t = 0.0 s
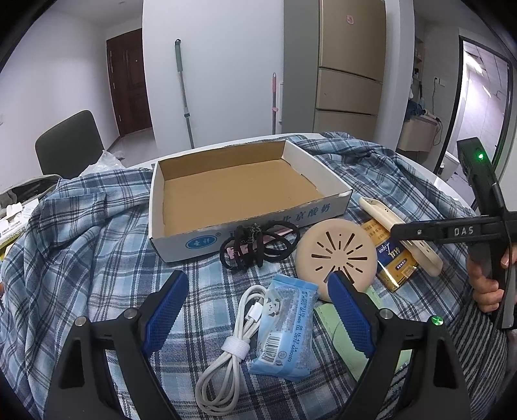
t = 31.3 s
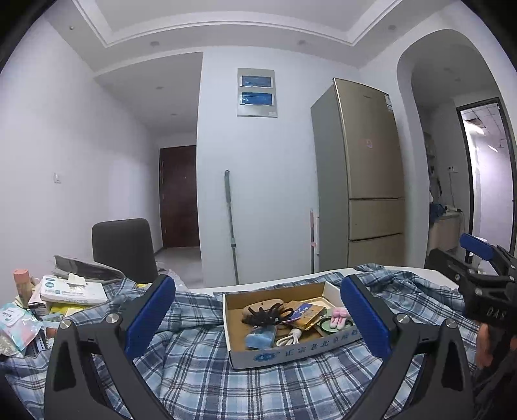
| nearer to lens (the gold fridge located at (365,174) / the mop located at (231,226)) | gold fridge |
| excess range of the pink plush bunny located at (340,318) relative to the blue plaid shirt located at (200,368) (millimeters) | 57 |
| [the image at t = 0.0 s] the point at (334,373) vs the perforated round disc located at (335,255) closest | point at (334,373) |
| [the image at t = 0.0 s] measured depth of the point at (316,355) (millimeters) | 127 |
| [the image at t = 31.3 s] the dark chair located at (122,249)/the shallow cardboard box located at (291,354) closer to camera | shallow cardboard box |
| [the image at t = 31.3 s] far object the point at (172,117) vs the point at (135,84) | point at (172,117) |
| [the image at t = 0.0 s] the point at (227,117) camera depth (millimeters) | 1254 |
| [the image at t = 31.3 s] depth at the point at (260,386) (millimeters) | 187 |
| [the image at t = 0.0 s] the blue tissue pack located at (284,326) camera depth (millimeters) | 120 |
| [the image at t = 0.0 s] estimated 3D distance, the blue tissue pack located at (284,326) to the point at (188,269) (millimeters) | 118 |
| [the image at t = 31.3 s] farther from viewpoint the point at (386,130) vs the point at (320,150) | point at (320,150) |
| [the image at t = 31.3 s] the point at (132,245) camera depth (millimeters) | 891 |
